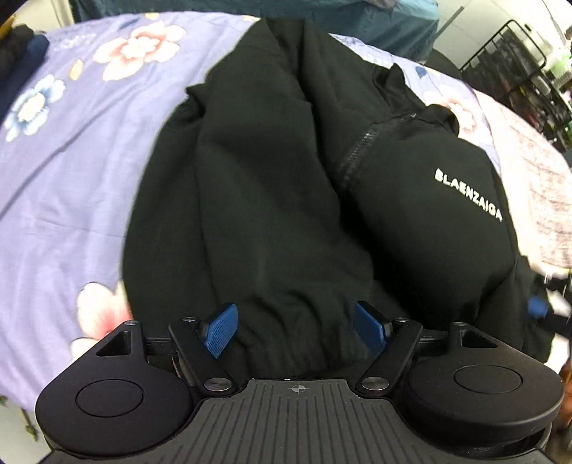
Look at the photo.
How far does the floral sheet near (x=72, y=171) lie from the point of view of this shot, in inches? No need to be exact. It's roughly 10 in from the lens.
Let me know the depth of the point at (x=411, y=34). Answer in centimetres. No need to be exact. The point at (x=411, y=34) sits about 66 cm away.
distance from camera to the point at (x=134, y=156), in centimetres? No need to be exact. 27 cm from the camera.
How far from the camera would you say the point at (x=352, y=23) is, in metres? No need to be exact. It's roughly 0.63 m from the lens.
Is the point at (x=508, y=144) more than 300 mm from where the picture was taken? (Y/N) Y.
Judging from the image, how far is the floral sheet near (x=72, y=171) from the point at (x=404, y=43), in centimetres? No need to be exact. The distance is about 104 cm.
